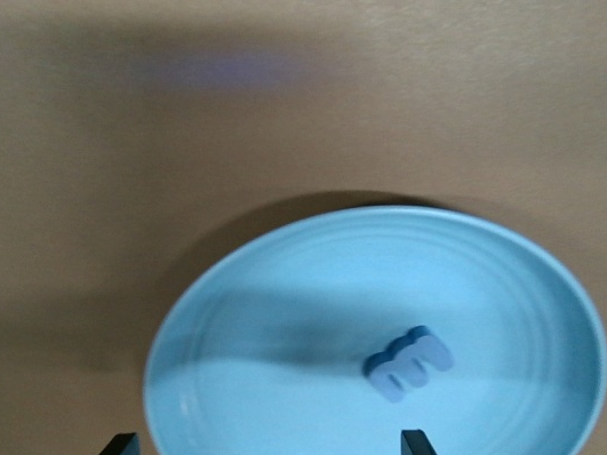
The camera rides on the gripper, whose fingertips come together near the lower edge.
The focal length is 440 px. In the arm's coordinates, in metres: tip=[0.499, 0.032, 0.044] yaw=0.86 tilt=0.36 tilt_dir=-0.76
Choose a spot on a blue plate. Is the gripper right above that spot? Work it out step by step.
Blue plate: at (277, 344)
Where the gripper would land: (277, 364)
Offset right in the image ≈ 0.000 m
Offset up in the image ≈ 0.011 m
Image right, in the arm's axes = (cos(yaw), sin(yaw)) = (cos(0.86), sin(0.86)) = (0.652, 0.758)
Image up, in the arm's axes = (-sin(yaw), cos(yaw)) = (-0.758, 0.652)
Move = offset right × image right + offset up × image up = 0.000 × (0.652, 0.758) + 0.011 × (-0.758, 0.652) = (-0.008, 0.007) m
Goal = tip + move = (0.499, 0.032) + (-0.008, 0.007) = (0.491, 0.039) m
Distance to move = √((-0.008)² + 0.007²) = 0.011 m
Lined up (within 0.02 m)? 0.011 < 0.02, so yes
